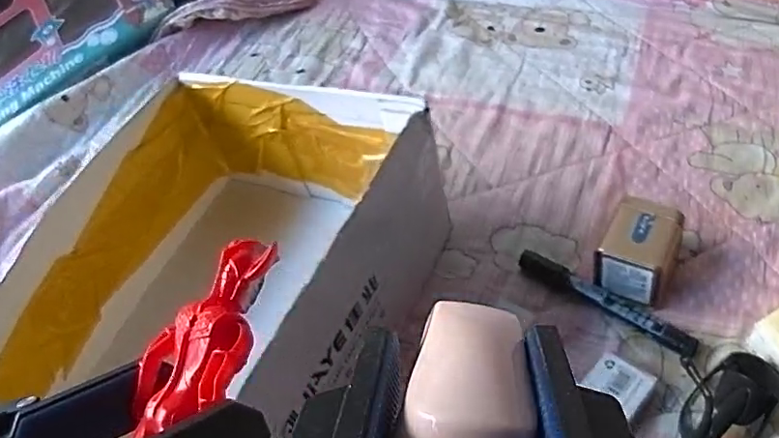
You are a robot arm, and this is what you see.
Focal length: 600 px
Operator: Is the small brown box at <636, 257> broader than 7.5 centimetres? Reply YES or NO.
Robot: NO.
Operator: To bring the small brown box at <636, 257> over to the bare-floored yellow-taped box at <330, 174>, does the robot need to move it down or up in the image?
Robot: Up.
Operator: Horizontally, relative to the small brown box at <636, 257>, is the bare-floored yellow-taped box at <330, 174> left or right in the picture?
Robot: Left.
